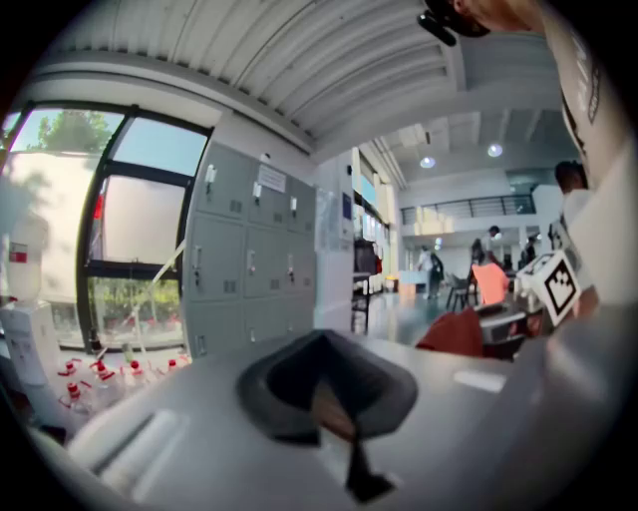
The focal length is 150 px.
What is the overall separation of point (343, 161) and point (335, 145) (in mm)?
1222

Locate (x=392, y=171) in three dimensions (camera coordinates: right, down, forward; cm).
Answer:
(314.7, -371.3, 570.7)

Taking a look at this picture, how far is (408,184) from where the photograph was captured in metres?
6.30

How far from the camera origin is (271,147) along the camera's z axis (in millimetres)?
1452

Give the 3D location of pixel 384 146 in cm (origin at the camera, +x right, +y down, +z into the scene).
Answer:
(224.7, -386.0, 436.2)

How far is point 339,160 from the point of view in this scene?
2.60m

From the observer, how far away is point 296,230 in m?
1.12

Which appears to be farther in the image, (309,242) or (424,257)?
(424,257)

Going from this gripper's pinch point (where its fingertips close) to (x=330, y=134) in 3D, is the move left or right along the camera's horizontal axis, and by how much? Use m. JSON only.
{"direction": "right", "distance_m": 0.126}

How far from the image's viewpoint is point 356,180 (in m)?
3.72

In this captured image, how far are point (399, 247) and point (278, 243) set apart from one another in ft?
18.79

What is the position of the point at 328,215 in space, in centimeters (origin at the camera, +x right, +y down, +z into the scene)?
(9.0, -45.3, 162.9)

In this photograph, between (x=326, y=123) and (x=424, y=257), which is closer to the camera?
(x=326, y=123)

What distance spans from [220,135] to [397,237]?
6025 millimetres

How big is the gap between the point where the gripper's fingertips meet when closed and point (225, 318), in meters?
0.83

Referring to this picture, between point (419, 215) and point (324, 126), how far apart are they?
6141 millimetres

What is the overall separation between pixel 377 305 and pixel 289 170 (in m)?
3.37

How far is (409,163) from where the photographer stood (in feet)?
18.71

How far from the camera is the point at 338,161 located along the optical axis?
2.56m

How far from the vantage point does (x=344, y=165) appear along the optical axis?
2.72 metres

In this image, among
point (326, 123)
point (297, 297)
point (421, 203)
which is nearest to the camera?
point (297, 297)

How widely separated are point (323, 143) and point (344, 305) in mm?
2044

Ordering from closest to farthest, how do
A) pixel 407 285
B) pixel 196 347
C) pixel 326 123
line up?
1. pixel 196 347
2. pixel 326 123
3. pixel 407 285

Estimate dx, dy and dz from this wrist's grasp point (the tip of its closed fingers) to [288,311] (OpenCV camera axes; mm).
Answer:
(-233, 345, 908)

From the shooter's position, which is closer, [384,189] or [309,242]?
[309,242]

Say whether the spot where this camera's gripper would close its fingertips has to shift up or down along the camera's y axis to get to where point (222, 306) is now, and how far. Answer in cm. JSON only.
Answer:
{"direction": "down", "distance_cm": 21.6}

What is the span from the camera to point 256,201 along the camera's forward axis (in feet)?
2.86
